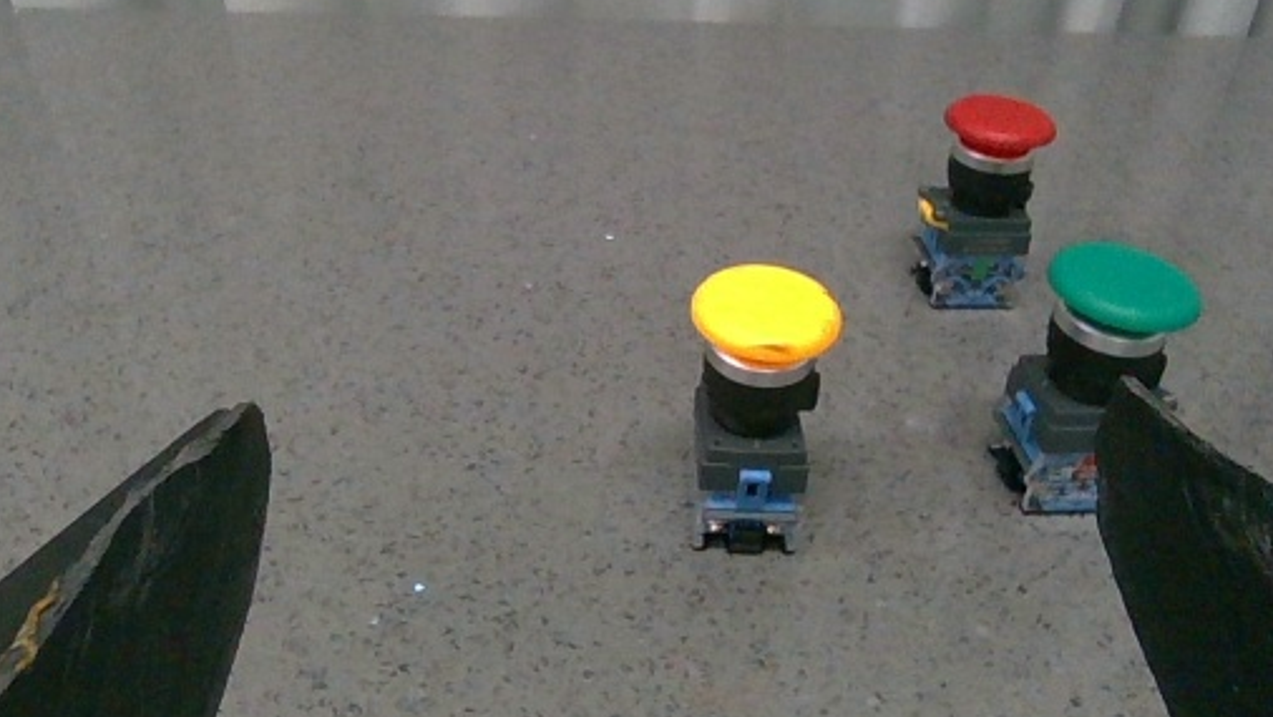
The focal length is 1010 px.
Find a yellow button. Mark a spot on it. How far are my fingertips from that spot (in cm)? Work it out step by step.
Where the fingertips would meet: at (660, 428), depth ~ 10.2 cm
Yellow button: at (766, 315), depth ~ 25.6 cm
Ahead = object depth - fingertip depth = 25.6 - 10.2 = 15.4 cm
Right of the fingertips ~ 4.0 cm
Down from the fingertips ~ 0.4 cm
Straight-line distance = sqrt(ahead**2 + right**2 + down**2) = sqrt(15.4**2 + 4.0**2 + 0.4**2) = 15.9 cm
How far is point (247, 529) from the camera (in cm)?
9.2
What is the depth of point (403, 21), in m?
0.687
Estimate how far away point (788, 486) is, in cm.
27.0
